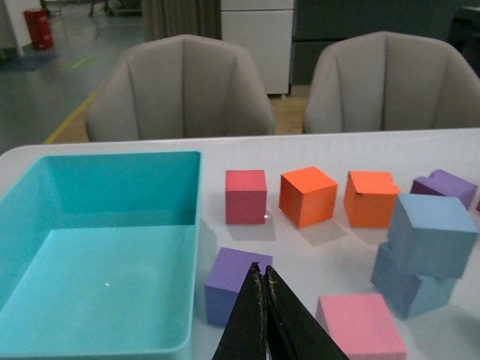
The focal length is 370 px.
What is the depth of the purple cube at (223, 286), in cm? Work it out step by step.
Physical size ≈ 7.6 cm
Edges: (205, 310), (249, 252)
Size in pixels = √((249 − 205)² + (310 − 252)²) = 73 px
Distance = focal length × physical size ÷ size in pixels = 370 × 7.6 ÷ 73 = 38.5 cm
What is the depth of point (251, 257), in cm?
39.4
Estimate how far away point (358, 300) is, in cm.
34.0
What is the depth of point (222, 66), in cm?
94.1
